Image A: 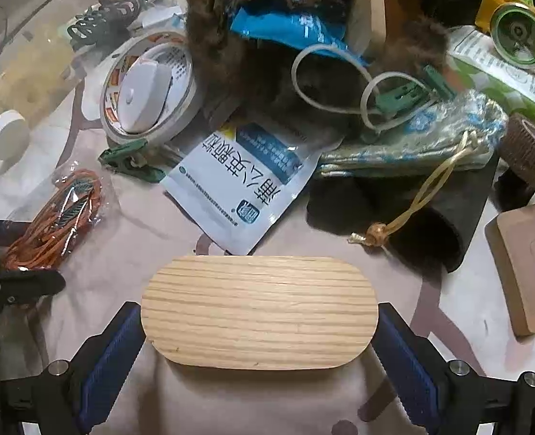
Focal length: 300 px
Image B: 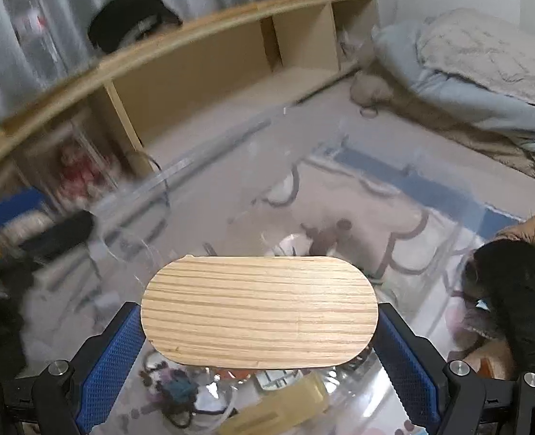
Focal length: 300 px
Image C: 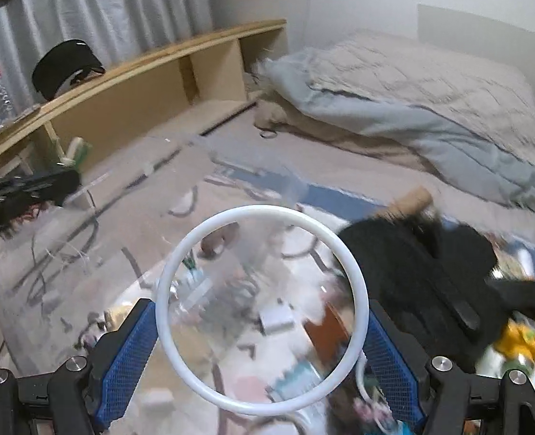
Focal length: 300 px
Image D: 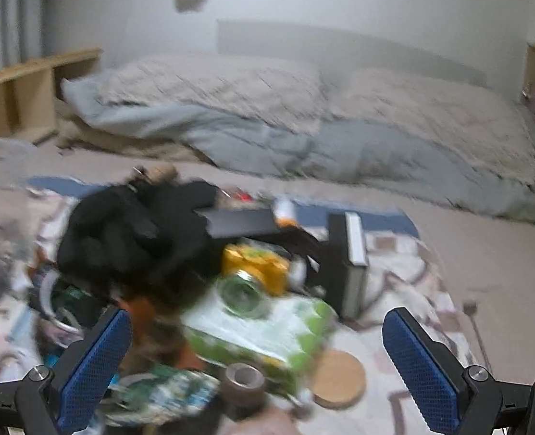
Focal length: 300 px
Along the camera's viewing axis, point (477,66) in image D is 34.2 inches out.
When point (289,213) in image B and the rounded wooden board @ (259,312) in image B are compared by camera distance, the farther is point (289,213) in image B.
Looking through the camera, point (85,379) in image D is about 2.6 inches away.
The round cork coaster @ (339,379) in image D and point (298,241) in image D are 6.1 inches apart.
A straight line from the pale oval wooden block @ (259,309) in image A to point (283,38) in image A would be 4.3 inches long.
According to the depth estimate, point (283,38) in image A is 4.3 inches from the camera.
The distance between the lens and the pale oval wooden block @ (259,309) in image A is 3.9 inches.
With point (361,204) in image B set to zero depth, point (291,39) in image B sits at 15.4 inches.
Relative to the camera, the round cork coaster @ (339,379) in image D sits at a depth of 9.8 inches.
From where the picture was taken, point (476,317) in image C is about 8.9 inches away.
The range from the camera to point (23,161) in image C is 19.1 inches.
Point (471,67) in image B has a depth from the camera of 18.3 inches.
